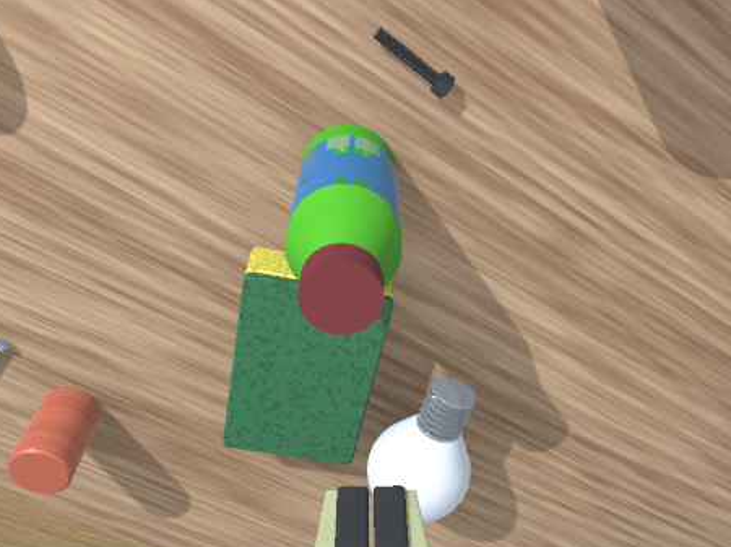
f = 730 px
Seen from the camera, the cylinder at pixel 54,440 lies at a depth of 383 millimetres.
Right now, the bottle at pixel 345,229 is 138 millimetres from the gripper tips.
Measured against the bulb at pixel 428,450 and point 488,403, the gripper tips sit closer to the bulb at pixel 428,450.
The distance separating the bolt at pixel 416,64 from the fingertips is 228 millimetres.
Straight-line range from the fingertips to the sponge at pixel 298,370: 235 millimetres.
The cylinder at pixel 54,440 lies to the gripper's left.
